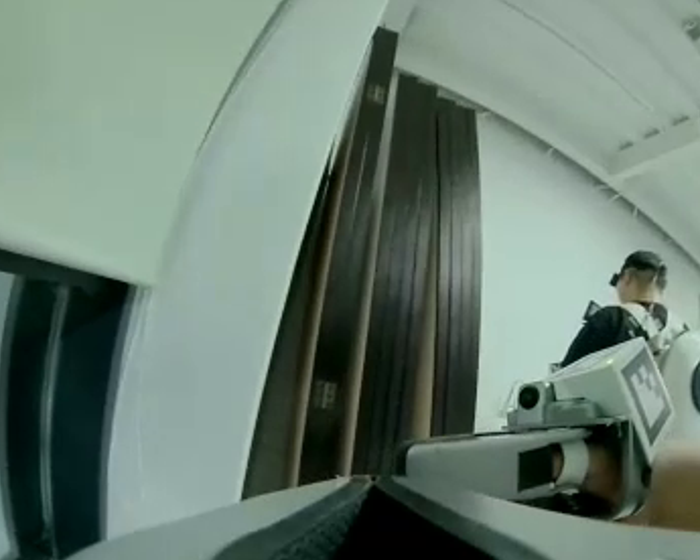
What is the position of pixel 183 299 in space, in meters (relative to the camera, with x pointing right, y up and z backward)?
(-0.280, -0.026, -0.483)

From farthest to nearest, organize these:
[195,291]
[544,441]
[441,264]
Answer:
[441,264], [195,291], [544,441]

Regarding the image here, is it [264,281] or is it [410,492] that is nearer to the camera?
[410,492]

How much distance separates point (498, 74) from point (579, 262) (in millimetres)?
1338

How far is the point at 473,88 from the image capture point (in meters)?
1.791

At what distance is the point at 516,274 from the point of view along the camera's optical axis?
1.713m

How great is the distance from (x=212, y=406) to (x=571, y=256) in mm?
2226

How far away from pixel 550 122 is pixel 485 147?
576mm

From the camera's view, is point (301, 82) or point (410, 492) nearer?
point (410, 492)

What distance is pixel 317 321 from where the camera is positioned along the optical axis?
0.565 m

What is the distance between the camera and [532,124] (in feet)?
6.049

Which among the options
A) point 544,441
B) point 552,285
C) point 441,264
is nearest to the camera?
point 544,441

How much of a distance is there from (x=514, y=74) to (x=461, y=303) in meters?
1.770

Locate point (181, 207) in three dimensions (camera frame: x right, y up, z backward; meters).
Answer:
(-0.294, 0.133, -0.507)

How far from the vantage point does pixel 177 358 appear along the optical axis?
465 millimetres

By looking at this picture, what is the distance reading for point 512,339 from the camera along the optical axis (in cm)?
163.3

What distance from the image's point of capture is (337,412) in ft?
1.768

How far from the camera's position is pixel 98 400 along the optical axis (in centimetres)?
41.5

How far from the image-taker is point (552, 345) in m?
1.671

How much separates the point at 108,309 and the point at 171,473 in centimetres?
30.4

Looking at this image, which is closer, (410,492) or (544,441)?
(410,492)

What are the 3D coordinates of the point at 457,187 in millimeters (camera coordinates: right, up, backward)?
(280, 250, -783)

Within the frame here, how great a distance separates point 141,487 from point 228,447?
0.191 m
